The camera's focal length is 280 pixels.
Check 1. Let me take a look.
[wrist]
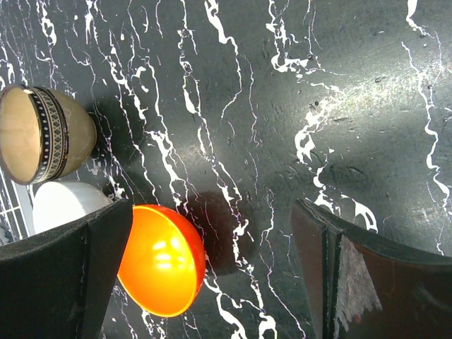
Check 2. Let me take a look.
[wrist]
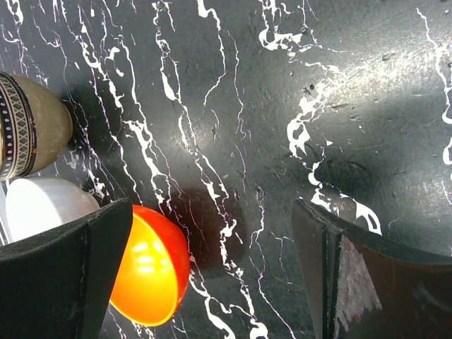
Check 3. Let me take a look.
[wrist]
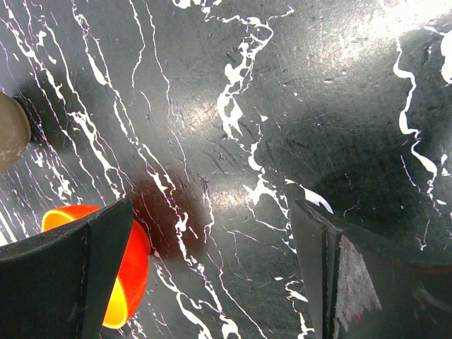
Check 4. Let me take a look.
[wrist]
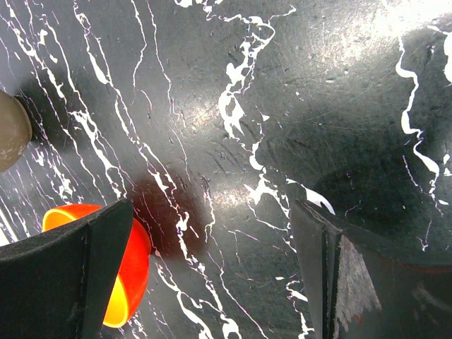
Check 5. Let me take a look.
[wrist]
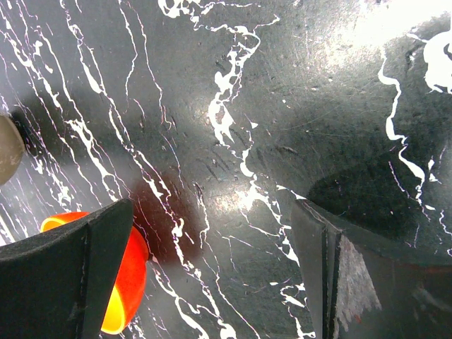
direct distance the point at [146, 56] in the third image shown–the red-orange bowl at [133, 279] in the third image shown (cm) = 16.3
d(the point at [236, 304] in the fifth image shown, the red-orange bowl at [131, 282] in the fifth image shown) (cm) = 8.4
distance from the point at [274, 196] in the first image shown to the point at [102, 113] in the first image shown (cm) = 24.4
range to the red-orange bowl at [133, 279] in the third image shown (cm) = 21.2
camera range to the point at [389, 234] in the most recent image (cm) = 13.4
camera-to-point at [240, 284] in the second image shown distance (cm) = 25.6
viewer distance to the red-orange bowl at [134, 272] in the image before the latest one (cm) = 21.3
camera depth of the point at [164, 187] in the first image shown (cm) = 31.9
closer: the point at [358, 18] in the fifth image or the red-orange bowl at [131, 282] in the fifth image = point at [358, 18] in the fifth image
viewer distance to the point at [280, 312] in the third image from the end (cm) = 19.8
